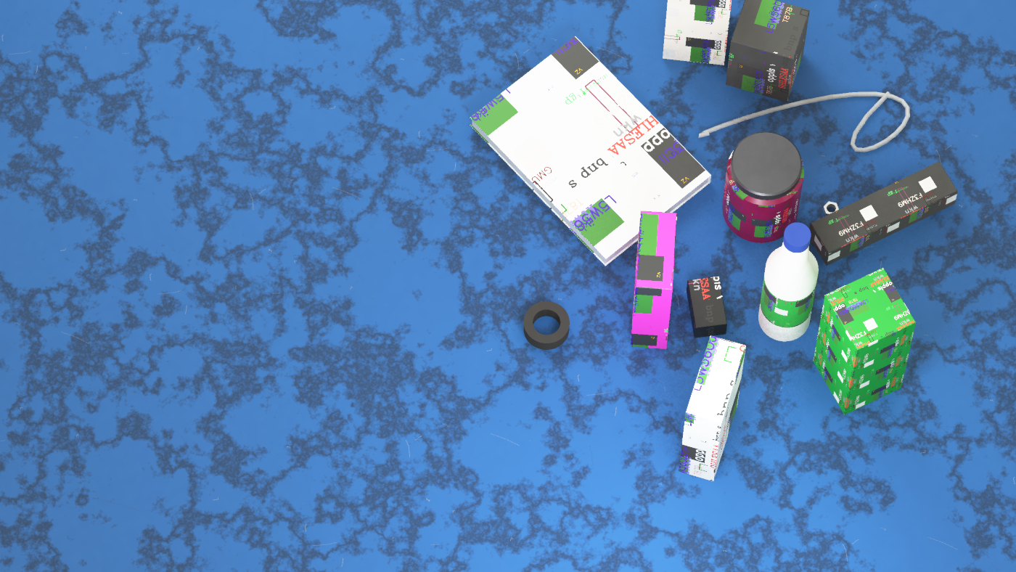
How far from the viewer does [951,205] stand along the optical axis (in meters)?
5.345

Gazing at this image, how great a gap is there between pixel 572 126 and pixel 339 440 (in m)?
0.474

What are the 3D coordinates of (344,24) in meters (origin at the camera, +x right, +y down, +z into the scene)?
(-0.195, -0.312, 5.436)

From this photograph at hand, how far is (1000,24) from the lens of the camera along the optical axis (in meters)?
5.444

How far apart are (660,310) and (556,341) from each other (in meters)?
0.148

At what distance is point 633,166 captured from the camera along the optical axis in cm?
534.0

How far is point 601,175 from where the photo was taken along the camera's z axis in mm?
5335

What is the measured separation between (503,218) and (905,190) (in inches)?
18.51

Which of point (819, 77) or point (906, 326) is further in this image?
point (819, 77)

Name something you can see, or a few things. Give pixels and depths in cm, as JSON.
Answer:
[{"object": "box", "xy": [706, 307], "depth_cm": 525.6}]

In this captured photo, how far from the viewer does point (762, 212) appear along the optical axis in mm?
5241

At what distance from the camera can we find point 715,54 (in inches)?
212.36

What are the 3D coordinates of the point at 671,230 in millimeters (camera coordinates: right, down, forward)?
(185, -63, 5143)

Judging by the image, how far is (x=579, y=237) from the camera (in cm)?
532.4

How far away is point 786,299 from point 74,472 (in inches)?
32.84

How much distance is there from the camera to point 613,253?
17.403 ft
